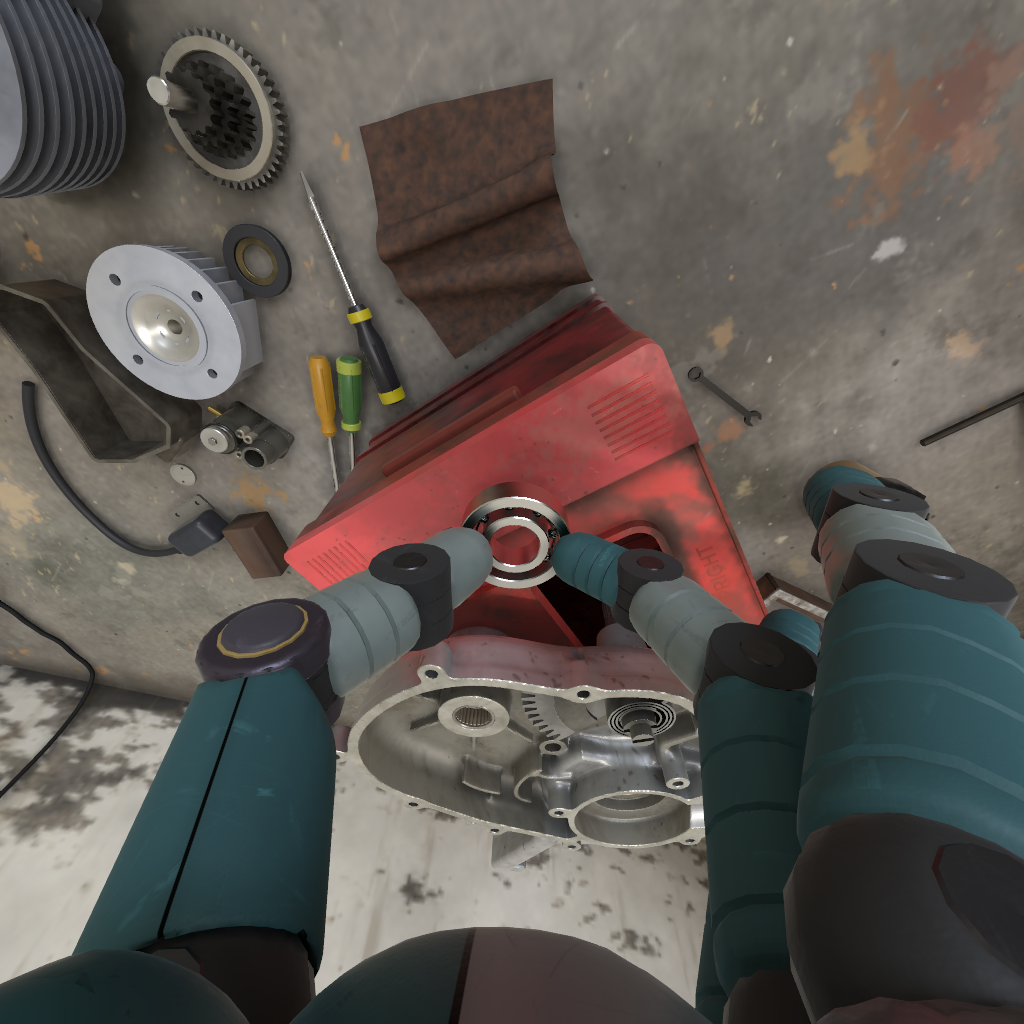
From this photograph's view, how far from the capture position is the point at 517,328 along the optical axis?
390mm

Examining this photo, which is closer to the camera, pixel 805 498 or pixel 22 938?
pixel 805 498

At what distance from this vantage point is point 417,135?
0.31 meters

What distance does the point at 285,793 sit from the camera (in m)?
0.09

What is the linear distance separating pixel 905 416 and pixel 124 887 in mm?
598

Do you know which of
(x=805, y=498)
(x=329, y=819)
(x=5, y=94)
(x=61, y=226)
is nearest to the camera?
(x=329, y=819)

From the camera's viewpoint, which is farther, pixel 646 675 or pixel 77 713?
pixel 77 713

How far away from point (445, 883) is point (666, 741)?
0.59m

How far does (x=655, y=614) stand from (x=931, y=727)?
0.10 meters

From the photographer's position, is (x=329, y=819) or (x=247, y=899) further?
(x=329, y=819)

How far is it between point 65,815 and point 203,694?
80.5 cm

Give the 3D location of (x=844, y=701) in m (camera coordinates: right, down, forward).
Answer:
(0.054, 0.031, 0.069)

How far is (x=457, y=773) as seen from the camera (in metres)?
0.34

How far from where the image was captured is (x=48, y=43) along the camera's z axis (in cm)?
23.3

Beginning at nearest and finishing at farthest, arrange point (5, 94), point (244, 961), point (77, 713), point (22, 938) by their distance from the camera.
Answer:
point (244, 961)
point (5, 94)
point (22, 938)
point (77, 713)

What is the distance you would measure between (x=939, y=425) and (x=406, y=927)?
0.91m

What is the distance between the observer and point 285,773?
88 millimetres

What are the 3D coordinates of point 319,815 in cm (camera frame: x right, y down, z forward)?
(-4.0, 6.3, 8.9)

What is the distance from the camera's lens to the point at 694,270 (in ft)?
1.18

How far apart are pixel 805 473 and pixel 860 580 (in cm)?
43.6

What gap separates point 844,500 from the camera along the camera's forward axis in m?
0.14

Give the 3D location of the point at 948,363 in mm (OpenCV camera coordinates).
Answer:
(406, -138, 395)

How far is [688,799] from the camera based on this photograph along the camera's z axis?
30.2 centimetres
